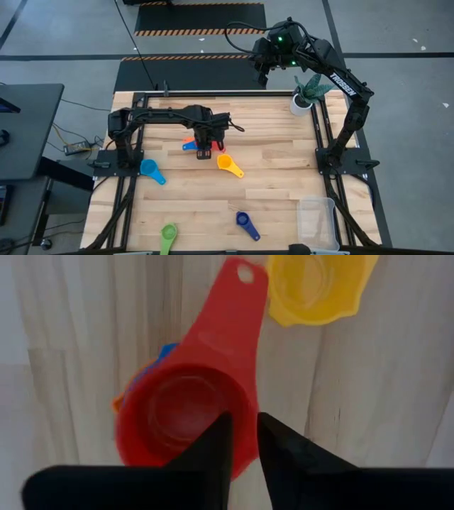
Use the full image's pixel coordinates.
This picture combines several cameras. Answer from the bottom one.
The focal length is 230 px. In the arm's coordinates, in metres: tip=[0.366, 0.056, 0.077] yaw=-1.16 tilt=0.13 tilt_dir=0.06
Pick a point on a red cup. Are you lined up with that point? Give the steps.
Red cup: pixel (186, 407)
Going straight down, the gripper lands at: (236, 383)
Gap right in the picture: about -0.034 m
Gap up in the picture: about 0.000 m
Picture right, in the arm's axes = (cos(yaw), sin(yaw)) = (cos(-1.16), sin(-1.16)) = (0.399, -0.917)
Picture up, in the arm's axes = (-sin(yaw), cos(yaw)) = (0.917, 0.399)
Move = gap right * picture right + gap up * picture up = -0.034 * (0.399, -0.917) + 0.000 * (0.917, 0.399) = (-0.014, 0.031) m
New position = tip + move = (0.366, 0.056) + (-0.014, 0.031) = (0.352, 0.087) m
Distance to move = sqrt((-0.014)^2 + 0.031^2) = 0.034 m
Lined up (within 0.02 m)? 0.034 >= 0.02, so no
